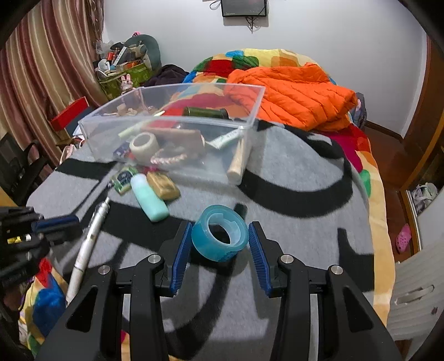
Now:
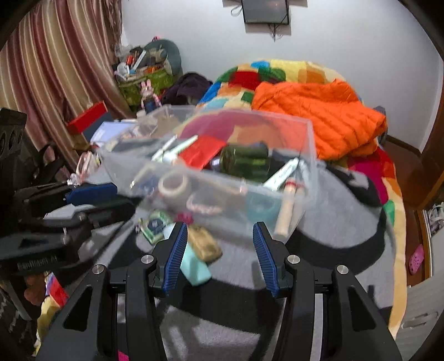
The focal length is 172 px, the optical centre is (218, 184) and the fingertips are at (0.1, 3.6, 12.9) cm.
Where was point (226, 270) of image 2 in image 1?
[184, 208]
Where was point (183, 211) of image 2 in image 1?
[150, 164]
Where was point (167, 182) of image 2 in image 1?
[136, 141]
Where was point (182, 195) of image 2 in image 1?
[149, 151]
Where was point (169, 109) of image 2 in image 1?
[143, 90]
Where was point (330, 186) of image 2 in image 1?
[286, 139]
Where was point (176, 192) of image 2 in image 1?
[143, 147]
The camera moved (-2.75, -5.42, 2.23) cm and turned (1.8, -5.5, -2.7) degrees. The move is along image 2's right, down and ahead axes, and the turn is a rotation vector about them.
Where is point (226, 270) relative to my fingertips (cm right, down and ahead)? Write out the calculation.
In image 1: (184, 208)
Lens distortion: too large to triangulate
Depth ≈ 15.1 cm
Right of the camera ≈ 0.8 cm
Down from the camera ≈ 8.3 cm
From the fingertips = (right, down, depth) - fingertips = (0.8, 8.3, 15.1) - (0.1, 3.6, 12.9) = (0.7, 4.7, 2.2) cm
Between the fingers? no
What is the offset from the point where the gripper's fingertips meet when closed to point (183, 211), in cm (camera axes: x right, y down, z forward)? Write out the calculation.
In image 1: (150, 164)
Lens distortion: small
With the camera's turn undone = (150, 164) rotated by (-1.8, 5.5, 2.7) degrees = (169, 167)
Disparity in y = 167 - 211 = -44 px
Pixels from centre = 167 - 184 = -17 px
Depth = (focal length · move down - pixels from centre · move ahead) / disparity = (172 · (-5.42) - (-17) · 2.23) / (-44) = (-932.24 - (-37.91)) / (-44) = -894.33 / (-44) = 20.3 cm
Right of the camera = (x - centre x) · depth / focal length = (183 - 218) · 20.3 / 172 = -4.1 cm
Down from the camera = (y - centre y) · depth / focal length = (211 - 184) · 20.3 / 172 = 3.2 cm
From the fingertips = (right, down, depth) - fingertips = (-4.1, 3.2, 20.3) - (0.1, 3.6, 12.9) = (-4.2, -0.4, 7.4) cm
Between the fingers? no
